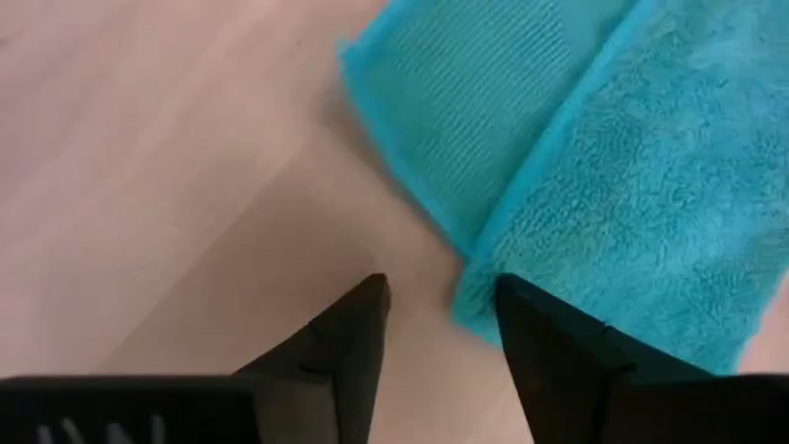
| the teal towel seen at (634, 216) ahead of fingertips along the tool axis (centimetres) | 2.8 |
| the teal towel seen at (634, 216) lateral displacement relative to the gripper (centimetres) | right by 6.8 |
